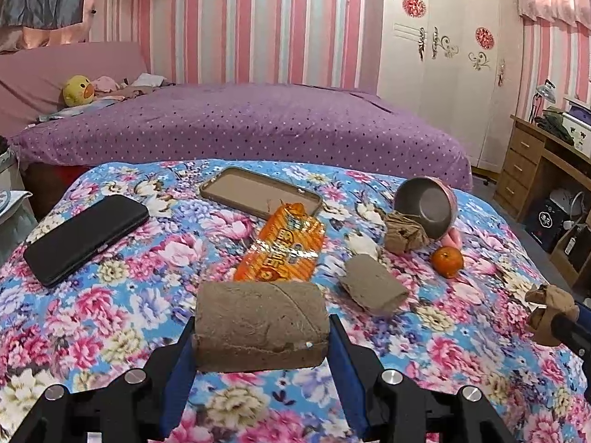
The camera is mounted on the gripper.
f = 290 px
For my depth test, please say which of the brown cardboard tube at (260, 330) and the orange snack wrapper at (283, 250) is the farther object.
The orange snack wrapper lies farther out.
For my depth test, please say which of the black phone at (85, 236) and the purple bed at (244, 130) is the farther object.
The purple bed lies farther out.
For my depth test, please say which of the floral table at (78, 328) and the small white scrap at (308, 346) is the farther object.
The floral table lies farther out.
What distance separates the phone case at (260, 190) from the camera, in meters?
I'd estimate 0.362 meters.
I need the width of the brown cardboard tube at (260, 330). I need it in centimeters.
The brown cardboard tube at (260, 330): about 5.2 centimeters.
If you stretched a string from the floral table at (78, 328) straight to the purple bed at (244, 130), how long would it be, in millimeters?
About 845 millimeters.
